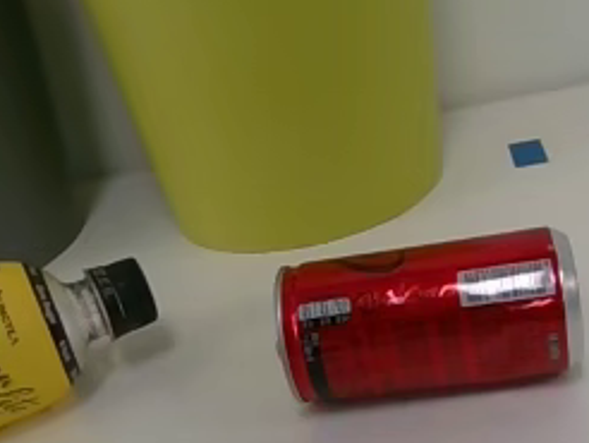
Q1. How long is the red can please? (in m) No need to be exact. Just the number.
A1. 0.10

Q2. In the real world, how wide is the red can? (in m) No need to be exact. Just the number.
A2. 0.05

